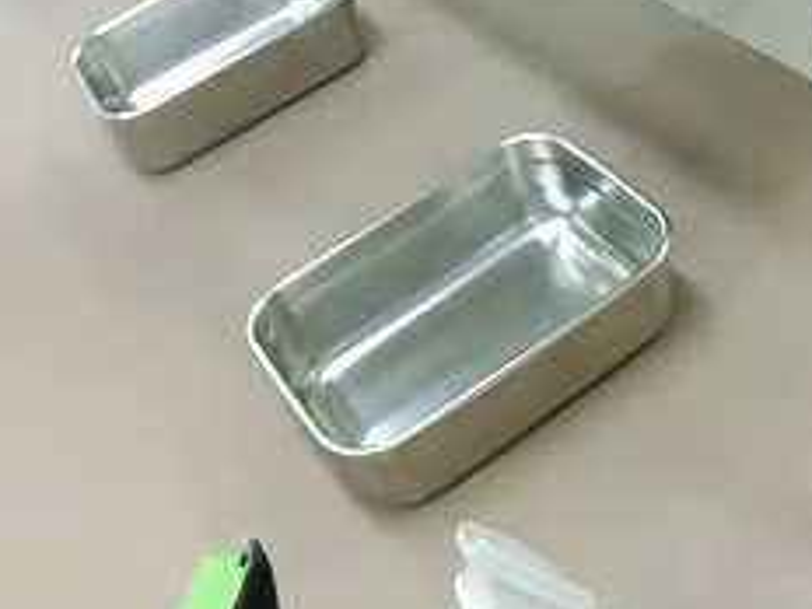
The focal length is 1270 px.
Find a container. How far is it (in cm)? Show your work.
Pixel: (484, 302)
Edge pixels: (302, 426), (643, 199)
Apparent span = √((643 - 302)² + (426 - 199)²) = 410 px
Real span ≈ 19.3 cm
Depth = focal length · real span / apparent span = 1270 · 19.3 / 410 = 59.8 cm
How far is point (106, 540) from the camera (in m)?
0.579
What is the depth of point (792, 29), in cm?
226.4
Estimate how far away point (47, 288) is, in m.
0.733
